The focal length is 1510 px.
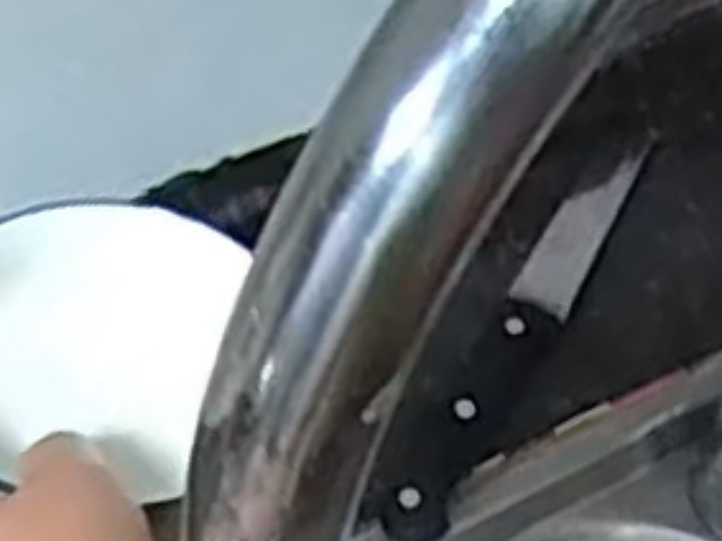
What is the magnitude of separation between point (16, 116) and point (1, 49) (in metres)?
0.029

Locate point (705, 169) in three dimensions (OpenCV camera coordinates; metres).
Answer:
(0.149, -0.044, 0.645)

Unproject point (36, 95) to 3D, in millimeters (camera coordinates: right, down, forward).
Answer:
(-105, -57, 504)

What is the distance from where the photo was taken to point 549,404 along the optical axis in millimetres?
567

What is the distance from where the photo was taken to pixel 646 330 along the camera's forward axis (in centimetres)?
59.3

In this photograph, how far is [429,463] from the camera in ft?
1.780

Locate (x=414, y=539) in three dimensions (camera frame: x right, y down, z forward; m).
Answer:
(0.019, 0.095, 0.530)

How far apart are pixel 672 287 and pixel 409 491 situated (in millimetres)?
150

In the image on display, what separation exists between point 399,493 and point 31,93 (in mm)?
184

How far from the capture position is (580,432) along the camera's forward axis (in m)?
0.569

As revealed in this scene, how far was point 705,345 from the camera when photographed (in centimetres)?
59.3

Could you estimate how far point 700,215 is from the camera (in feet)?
2.066

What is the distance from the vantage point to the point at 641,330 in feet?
1.942

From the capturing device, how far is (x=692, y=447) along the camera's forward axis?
0.585m

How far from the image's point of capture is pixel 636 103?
646 millimetres
